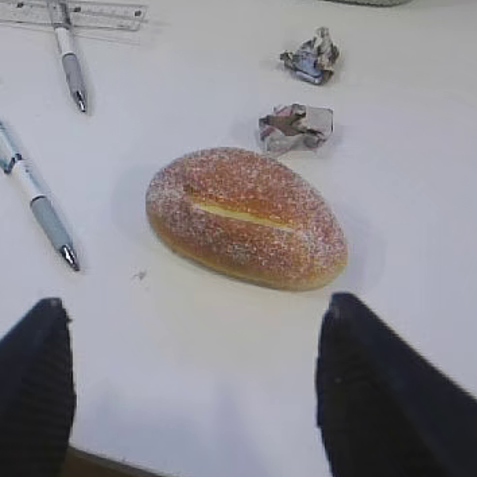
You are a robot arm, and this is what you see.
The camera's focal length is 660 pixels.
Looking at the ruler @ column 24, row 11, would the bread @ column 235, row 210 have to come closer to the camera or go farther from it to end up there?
farther
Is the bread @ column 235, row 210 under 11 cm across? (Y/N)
Y
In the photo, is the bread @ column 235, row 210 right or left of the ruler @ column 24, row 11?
right
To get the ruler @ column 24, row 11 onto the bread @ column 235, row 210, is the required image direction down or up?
down
